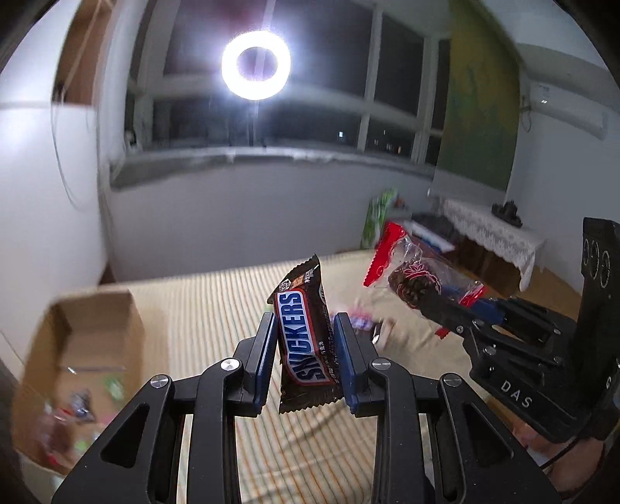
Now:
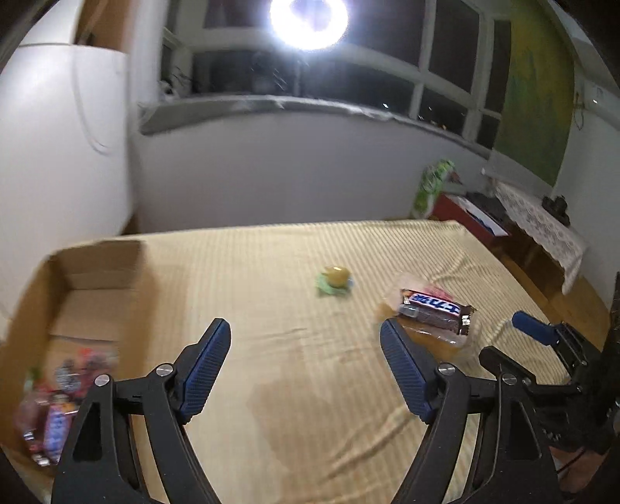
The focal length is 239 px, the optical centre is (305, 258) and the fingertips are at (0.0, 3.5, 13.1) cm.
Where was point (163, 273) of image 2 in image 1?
[145, 315]
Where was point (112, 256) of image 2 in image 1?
[104, 302]
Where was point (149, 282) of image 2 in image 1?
[137, 324]
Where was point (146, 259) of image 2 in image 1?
[134, 304]
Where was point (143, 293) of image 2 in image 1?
[135, 332]
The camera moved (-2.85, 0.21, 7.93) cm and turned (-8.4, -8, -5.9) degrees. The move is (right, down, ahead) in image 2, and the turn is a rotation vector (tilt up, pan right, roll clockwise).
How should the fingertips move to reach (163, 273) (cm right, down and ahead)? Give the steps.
In image 1: (145, 315)
Lens distortion: too large to triangulate
Estimated depth ≈ 25.5 cm
Right of the camera ≈ -17.3 cm
Down from the camera ≈ 1.8 cm
From the fingertips = (right, down, depth) − fingertips = (-17.3, 1.8, 25.5) − (0.0, 3.5, 13.1) = (-17.3, -1.7, 12.4) cm
Would the fingertips close on that exact spot? no
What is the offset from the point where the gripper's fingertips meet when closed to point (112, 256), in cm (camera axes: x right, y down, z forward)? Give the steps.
In image 1: (104, 302)
Lens distortion: too large to triangulate
Estimated depth ≈ 20.1 cm
Right of the camera ≈ -21.3 cm
Down from the camera ≈ -0.2 cm
From the fingertips = (right, down, depth) − fingertips = (-21.3, -0.2, 20.1) − (0.0, 3.5, 13.1) = (-21.3, -3.7, 7.0) cm
Would the fingertips close on that exact spot? no
